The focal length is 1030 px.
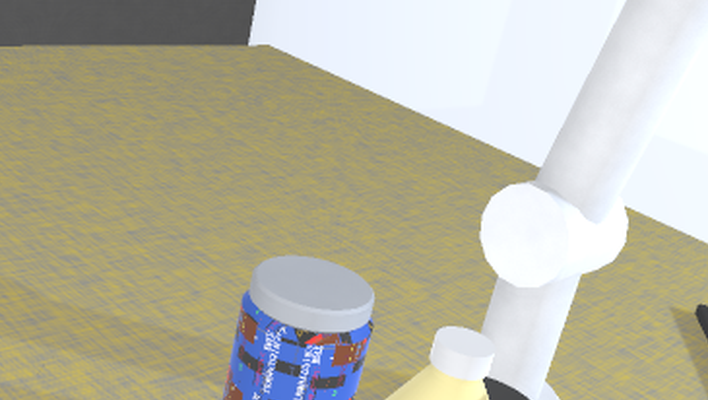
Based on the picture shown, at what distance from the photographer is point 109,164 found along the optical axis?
1090mm

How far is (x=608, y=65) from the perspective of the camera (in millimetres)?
639

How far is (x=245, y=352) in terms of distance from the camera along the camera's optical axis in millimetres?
587

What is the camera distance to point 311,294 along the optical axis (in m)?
0.582

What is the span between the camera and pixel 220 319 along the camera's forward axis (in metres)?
0.822

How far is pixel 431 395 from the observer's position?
1.635ft

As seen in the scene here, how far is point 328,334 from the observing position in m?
0.574

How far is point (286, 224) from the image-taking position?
41.03 inches

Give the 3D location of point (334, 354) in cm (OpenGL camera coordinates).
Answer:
(-1.1, -8.7, -57.5)

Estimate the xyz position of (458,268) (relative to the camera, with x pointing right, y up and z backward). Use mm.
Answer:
(105, -70, -1033)
